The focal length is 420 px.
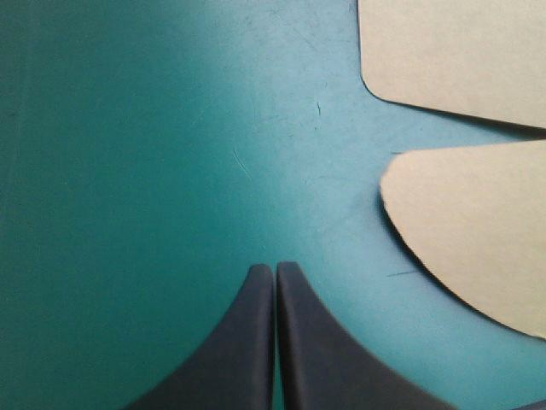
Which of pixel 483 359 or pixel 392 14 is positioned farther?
pixel 392 14

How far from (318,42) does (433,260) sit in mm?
132

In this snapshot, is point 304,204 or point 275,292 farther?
point 304,204

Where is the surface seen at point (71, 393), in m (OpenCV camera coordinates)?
(-0.093, 0.098, 0.199)

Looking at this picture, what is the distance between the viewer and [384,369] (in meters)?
0.068

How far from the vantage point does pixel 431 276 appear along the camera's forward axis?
193 millimetres

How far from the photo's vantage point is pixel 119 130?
0.238m

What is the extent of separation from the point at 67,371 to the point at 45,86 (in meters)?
0.161

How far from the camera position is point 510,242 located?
18.9 centimetres

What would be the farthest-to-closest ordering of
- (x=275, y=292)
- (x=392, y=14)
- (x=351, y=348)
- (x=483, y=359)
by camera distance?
(x=392, y=14) → (x=483, y=359) → (x=275, y=292) → (x=351, y=348)

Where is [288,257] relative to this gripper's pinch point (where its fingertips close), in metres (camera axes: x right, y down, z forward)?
(0.008, 0.004, 0.084)

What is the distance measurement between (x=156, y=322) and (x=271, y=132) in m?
0.111

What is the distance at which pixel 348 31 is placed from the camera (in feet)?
0.781

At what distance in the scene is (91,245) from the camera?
0.220m

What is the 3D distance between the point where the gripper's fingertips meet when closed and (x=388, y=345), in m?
0.092

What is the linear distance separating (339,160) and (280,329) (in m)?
0.128

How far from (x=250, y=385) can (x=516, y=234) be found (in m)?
0.169

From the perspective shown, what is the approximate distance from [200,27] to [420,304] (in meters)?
0.193

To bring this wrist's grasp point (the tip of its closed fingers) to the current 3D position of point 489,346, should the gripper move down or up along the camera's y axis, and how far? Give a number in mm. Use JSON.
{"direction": "down", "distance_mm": 38}

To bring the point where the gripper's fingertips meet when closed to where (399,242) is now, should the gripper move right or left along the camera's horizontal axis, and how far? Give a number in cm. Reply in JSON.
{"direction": "right", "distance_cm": 6.0}

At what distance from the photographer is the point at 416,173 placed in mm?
204

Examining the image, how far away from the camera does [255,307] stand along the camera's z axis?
0.300 ft

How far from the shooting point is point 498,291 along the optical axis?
0.184 m

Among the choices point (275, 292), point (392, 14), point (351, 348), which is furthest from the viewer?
point (392, 14)

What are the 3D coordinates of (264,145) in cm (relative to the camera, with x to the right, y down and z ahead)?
(-0.2, -2.0, 22.3)

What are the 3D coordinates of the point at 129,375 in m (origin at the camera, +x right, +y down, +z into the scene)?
(-0.065, 0.089, 0.198)
